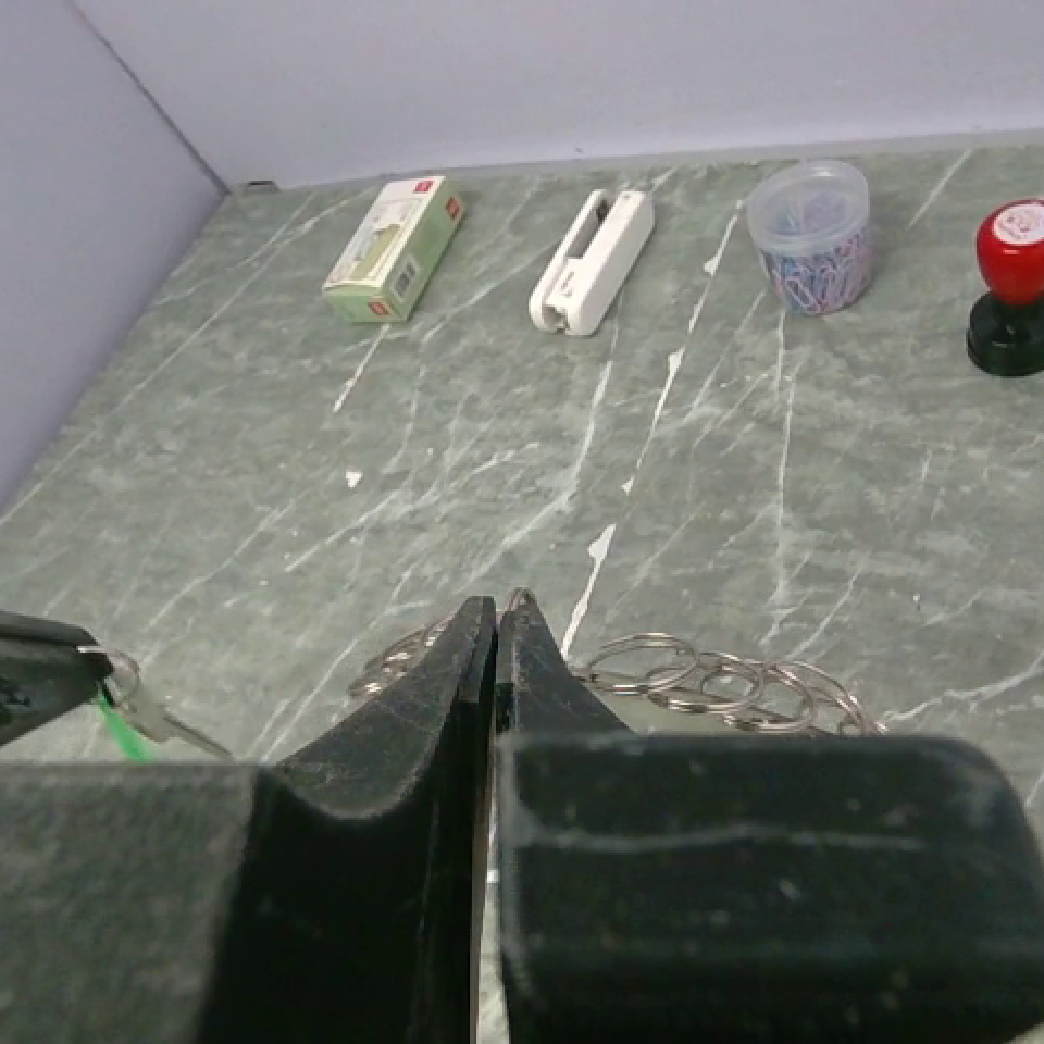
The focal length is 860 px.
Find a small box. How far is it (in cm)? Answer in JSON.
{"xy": [381, 272], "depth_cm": 56.9}
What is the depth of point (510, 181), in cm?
63.3
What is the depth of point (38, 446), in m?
0.705
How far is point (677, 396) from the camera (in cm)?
46.7
